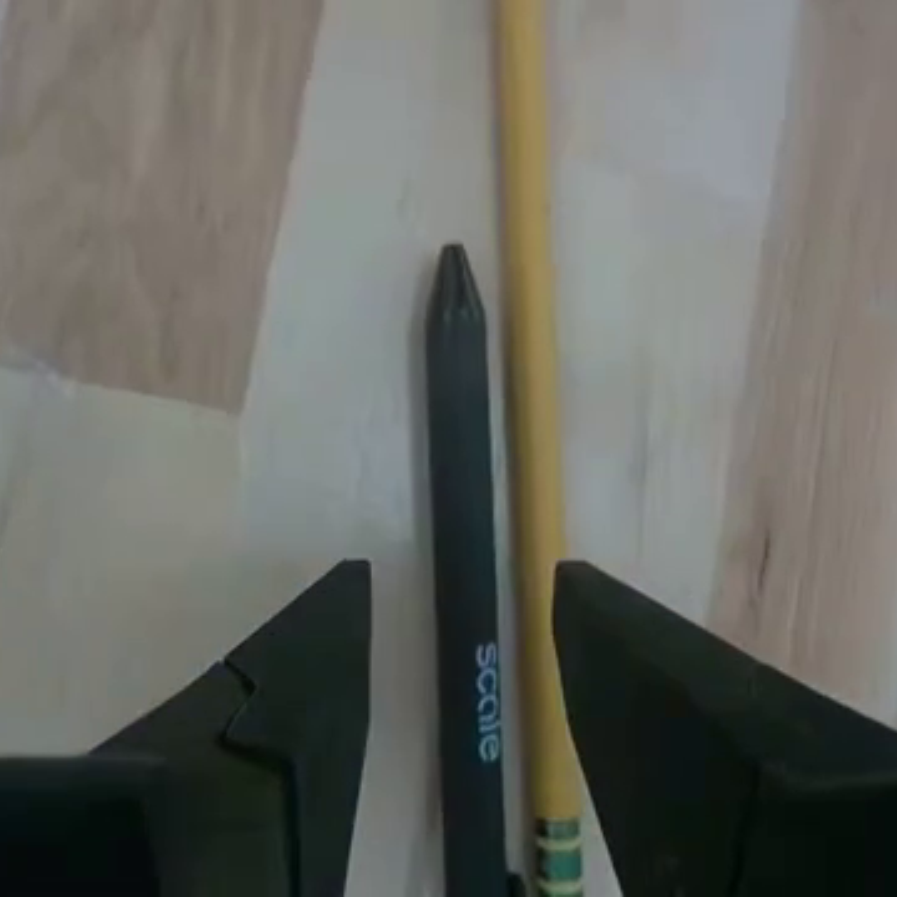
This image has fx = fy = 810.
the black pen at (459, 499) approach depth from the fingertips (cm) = 1.8
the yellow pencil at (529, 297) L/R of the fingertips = right
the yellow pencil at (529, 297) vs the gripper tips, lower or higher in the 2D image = higher
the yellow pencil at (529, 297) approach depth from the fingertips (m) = 0.036
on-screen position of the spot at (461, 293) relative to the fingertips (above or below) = above
